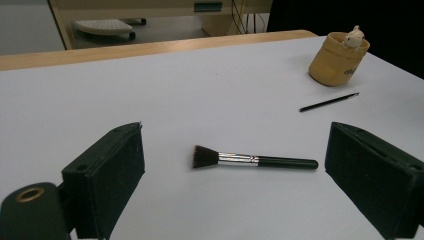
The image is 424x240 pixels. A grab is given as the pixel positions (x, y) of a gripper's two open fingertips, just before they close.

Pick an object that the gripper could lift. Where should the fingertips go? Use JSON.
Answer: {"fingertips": [[252, 151], [258, 175]]}

